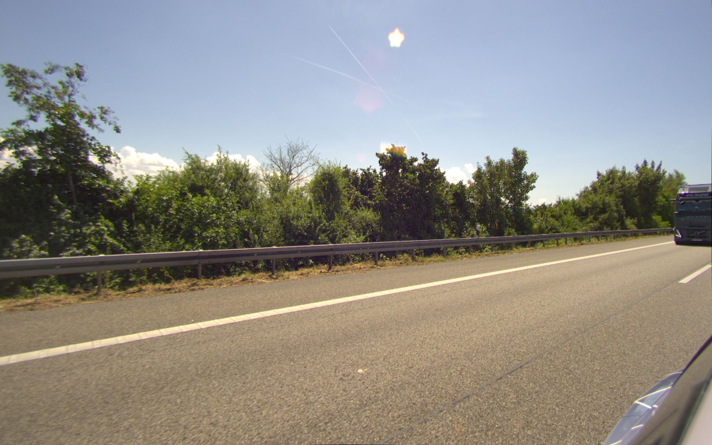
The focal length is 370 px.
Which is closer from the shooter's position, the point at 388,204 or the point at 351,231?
the point at 351,231

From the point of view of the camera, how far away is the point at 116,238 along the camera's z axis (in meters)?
9.36

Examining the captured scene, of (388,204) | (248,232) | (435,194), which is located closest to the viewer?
(248,232)

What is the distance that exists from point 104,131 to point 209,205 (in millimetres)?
3437

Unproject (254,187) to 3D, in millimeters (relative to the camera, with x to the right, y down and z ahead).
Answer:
(-3506, -1062, 13331)

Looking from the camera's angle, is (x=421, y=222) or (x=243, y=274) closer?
(x=243, y=274)

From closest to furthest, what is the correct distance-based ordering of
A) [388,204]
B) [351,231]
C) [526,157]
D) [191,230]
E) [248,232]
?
[191,230]
[248,232]
[351,231]
[388,204]
[526,157]

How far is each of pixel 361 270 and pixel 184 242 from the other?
530 cm

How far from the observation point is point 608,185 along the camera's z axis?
3897 cm

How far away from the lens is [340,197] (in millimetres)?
15564

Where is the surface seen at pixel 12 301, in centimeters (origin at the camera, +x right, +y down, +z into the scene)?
(-609, 145, 662)

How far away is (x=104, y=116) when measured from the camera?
10.5 m

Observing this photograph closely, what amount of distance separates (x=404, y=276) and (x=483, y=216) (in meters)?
15.5

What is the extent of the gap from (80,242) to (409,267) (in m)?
8.99

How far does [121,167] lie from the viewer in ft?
34.3

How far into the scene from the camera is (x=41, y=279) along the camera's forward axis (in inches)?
330

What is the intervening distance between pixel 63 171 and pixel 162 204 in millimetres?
2515

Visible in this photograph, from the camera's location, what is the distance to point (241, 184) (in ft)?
42.8

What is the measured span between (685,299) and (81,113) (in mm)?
14729

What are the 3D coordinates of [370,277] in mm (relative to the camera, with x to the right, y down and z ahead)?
(509, 1479, 9575)

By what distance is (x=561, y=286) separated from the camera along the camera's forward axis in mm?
8115

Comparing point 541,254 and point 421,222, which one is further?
point 421,222

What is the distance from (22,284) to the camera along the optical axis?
818 cm
